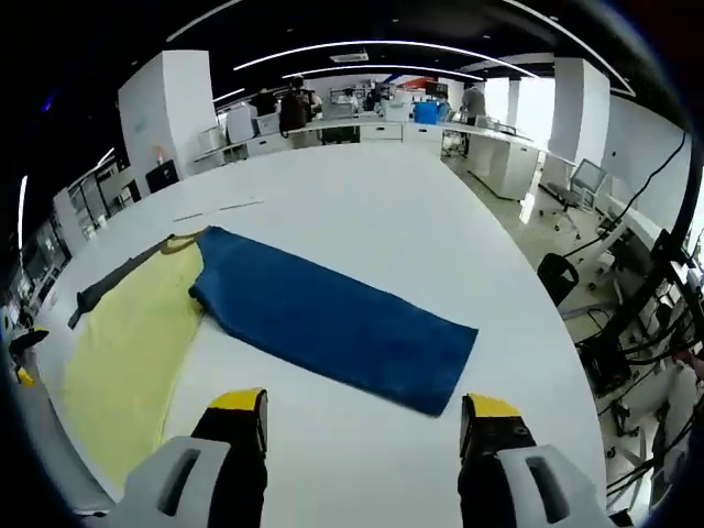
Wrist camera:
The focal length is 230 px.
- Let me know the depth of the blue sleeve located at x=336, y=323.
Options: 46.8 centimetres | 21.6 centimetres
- 21.6 centimetres
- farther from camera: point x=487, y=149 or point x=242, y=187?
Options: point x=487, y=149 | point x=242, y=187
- point x=487, y=149
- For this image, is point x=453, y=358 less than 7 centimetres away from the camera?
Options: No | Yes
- No
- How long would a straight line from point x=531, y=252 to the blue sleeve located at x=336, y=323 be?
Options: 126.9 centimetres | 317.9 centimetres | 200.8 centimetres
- 200.8 centimetres
